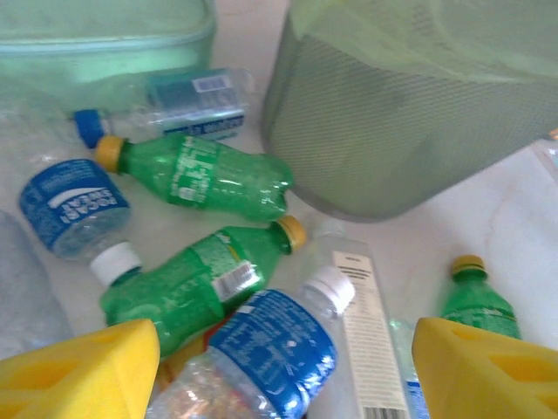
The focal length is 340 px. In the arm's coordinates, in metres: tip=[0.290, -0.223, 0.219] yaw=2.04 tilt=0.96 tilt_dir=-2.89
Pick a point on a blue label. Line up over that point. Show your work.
Blue label: at (275, 349)
Where the gripper would land: (231, 358)
Error right in the image ≈ 0.021 m
Error up in the image ≈ 0.004 m
Image right, in the arm's axes = (cos(yaw), sin(yaw)) = (cos(2.04), sin(2.04)) = (-0.452, 0.892)
Image up, in the arm's axes = (-sin(yaw), cos(yaw)) = (-0.892, -0.452)
Move = error right × image right + error up × image up = 0.021 × (-0.452, 0.892) + 0.004 × (-0.892, -0.452) = (-0.013, 0.017) m
Goal = tip + move = (0.290, -0.223) + (-0.013, 0.017) = (0.277, -0.206) m
Length of the move = √((-0.013)² + 0.017²) = 0.021 m
Lined up to begin with (within 0.02 m)? 0.021 ≥ 0.02, so no
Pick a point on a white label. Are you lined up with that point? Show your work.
White label: at (362, 323)
Where the gripper would land: (231, 358)
Error right in the image ≈ 0.093 m
Error up in the image ≈ 0.025 m
Image right, in the arm's axes = (cos(yaw), sin(yaw)) = (cos(2.04), sin(2.04)) = (-0.452, 0.892)
Image up, in the arm's axes = (-sin(yaw), cos(yaw)) = (-0.892, -0.452)
Move = error right × image right + error up × image up = 0.093 × (-0.452, 0.892) + 0.025 × (-0.892, -0.452) = (-0.064, 0.072) m
Goal = tip + move = (0.290, -0.223) + (-0.064, 0.072) = (0.226, -0.151) m
Length of the move = √((-0.064)² + 0.072²) = 0.096 m
Lined up (within 0.02 m)? 0.096 ≥ 0.02, so no
